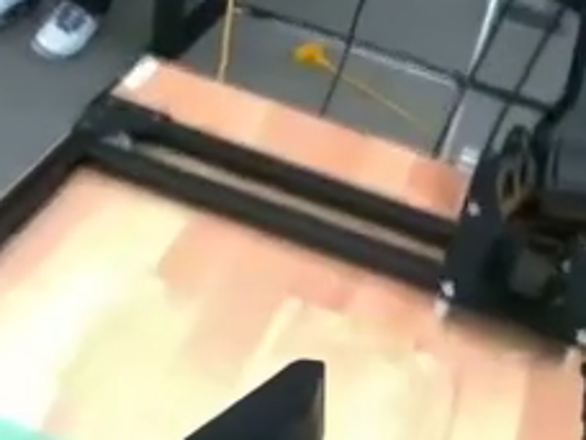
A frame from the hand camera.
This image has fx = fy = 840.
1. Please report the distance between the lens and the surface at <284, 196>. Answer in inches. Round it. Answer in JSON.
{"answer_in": 28}
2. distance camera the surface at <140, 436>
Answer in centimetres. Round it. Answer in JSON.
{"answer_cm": 51}
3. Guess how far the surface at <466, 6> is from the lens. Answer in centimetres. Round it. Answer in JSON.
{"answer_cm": 284}
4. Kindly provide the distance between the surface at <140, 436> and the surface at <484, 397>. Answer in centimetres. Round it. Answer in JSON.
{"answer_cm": 24}
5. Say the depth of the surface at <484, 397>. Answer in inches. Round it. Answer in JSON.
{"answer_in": 23}
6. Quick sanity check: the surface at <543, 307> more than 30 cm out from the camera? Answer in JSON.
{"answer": true}
